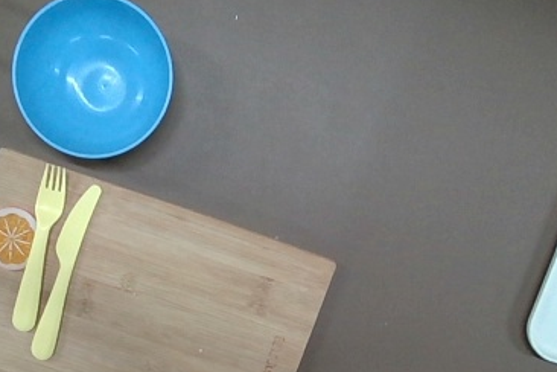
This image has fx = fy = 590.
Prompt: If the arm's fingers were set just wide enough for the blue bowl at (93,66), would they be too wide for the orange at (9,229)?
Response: yes

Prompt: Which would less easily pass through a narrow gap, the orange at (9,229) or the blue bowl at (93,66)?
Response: the blue bowl

